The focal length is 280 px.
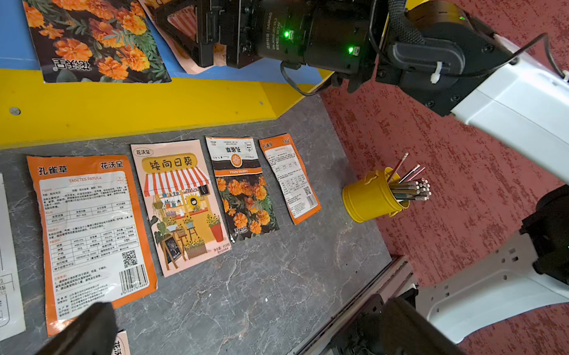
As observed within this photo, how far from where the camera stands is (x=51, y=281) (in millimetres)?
256

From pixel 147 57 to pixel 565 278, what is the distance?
44.7 cm

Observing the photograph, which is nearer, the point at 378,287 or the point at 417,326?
the point at 417,326

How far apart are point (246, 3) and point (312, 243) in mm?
439

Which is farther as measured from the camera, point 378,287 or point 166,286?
point 378,287

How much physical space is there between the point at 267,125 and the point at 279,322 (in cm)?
35.4

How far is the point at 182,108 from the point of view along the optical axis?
441 millimetres

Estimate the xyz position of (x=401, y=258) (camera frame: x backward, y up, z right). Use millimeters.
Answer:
(-824, -201, 307)

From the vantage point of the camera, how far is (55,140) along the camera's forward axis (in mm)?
290

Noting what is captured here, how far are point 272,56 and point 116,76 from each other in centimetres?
14.4

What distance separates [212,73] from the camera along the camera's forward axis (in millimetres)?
327

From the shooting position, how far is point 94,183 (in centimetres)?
31.0

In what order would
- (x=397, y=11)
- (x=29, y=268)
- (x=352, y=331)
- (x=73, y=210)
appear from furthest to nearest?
(x=352, y=331) → (x=73, y=210) → (x=29, y=268) → (x=397, y=11)

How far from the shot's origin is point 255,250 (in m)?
0.462

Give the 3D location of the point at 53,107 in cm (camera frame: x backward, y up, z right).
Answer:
(-29.5, 7.8, -27.8)

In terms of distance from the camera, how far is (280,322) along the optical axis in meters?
0.450

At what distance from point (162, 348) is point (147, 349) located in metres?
0.018

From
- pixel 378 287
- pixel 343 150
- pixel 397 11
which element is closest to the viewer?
pixel 397 11

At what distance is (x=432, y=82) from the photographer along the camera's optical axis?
22.5cm

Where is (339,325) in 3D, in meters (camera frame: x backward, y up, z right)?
(-0.538, -0.247, 0.093)

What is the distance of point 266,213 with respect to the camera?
0.506 m

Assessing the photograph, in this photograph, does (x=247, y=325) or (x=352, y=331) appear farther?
(x=352, y=331)

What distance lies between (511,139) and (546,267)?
146mm
